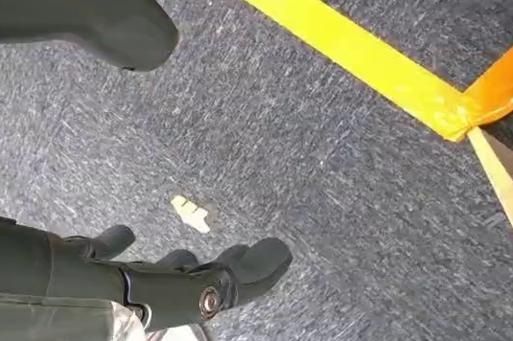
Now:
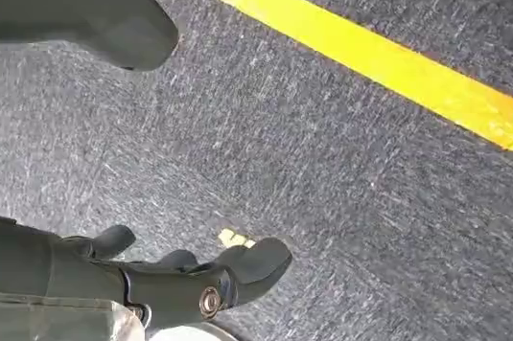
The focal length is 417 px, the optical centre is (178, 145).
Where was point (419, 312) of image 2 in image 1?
[350, 285]
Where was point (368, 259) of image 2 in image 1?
[310, 233]
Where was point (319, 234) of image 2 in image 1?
[267, 206]
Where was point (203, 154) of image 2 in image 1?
[162, 119]
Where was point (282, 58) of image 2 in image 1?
[248, 30]
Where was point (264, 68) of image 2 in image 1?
[229, 38]
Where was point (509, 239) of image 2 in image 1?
[438, 224]
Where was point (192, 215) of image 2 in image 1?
[146, 179]
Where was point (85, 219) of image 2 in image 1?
[40, 176]
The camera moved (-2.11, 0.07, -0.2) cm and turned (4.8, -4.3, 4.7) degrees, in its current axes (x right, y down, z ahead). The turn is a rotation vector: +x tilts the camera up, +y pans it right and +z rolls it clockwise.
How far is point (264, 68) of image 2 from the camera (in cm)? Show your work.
In image 1: (229, 38)
Lens distortion: small
With the camera's turn undone = (229, 38) rotated by (-4.8, 4.3, -4.7) degrees = (252, 68)
Disparity in x = 252 − 264 = -12 px
Pixels from centre = 252 − 178 = 74 px
Depth = (focal length × move right − pixels from centre × move ahead) / disparity = (417 × (-2.11) − 74 × (-0.2)) / (-12) = (-879.87 − (-14.8)) / (-12) = -865.07 / (-12) = 72.1 cm
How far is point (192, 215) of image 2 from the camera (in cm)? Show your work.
In image 1: (146, 179)
Lens distortion: small
With the camera's turn undone = (146, 179) rotated by (-4.8, 4.3, -4.7) degrees = (182, 216)
Disparity in x = 182 − 192 = -10 px
Pixels from centre = 182 − 178 = 4 px
Depth = (focal length × move right − pixels from centre × move ahead) / disparity = (417 × (-2.11) − 4 × (-0.2)) / (-10) = (-879.87 − (-0.8)) / (-10) = -879.07 / (-10) = 87.9 cm
